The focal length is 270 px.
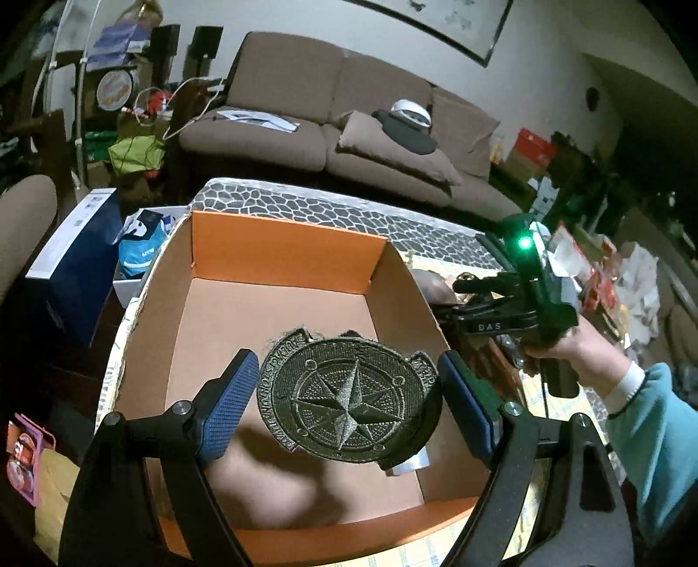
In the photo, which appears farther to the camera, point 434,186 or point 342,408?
point 434,186

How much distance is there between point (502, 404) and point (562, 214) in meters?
2.75

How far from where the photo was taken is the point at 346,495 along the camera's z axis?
0.583 feet

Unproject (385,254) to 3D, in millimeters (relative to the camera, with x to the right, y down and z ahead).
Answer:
(47, -32, 328)

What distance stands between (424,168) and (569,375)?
101.1 centimetres

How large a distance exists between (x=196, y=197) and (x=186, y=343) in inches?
12.49

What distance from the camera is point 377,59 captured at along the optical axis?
1219 millimetres

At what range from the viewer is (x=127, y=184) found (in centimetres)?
87.4

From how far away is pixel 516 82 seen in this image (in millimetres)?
1443

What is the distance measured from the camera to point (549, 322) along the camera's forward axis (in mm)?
189

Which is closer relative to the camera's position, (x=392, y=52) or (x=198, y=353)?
(x=198, y=353)

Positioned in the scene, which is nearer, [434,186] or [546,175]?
[434,186]

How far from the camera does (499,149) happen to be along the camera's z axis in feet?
5.72

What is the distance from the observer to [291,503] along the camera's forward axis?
0.526 feet

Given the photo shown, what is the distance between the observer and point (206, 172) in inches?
36.19

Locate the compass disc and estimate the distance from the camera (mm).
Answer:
[349, 397], 97 mm

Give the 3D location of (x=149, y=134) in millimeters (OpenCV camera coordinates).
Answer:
(-835, -621, 782)

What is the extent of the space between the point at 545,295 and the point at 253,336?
289 mm
